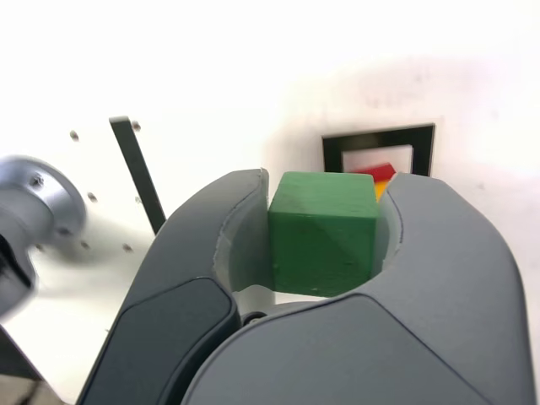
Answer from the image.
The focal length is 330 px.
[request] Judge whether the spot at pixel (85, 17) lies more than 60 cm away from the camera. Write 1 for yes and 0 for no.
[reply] 0
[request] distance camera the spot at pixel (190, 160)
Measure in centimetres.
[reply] 31.6 cm.
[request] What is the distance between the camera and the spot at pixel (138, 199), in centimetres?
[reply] 34.4 cm.
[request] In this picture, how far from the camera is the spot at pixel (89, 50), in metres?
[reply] 0.272 m.
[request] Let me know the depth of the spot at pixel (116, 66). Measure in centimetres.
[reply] 27.7 cm.
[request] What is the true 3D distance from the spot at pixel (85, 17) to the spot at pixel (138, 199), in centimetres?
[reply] 16.7 cm.
